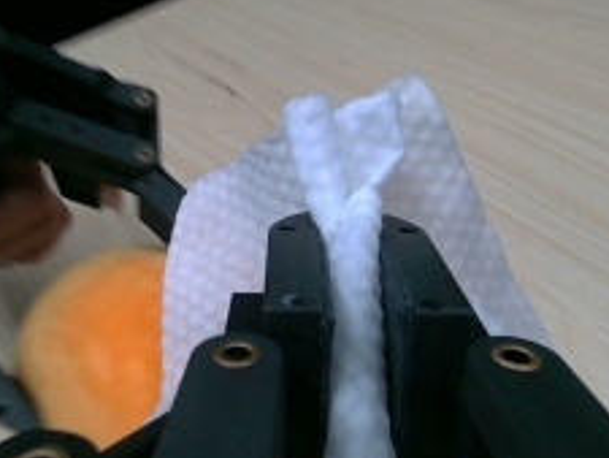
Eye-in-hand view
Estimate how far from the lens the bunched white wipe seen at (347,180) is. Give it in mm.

~121 millimetres

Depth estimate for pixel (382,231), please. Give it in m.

~0.099 metres

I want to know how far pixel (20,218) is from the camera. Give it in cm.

~21.4 centimetres

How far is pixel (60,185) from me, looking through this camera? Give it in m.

~0.209 metres

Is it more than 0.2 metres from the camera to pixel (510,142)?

Yes

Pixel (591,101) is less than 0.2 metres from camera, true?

No

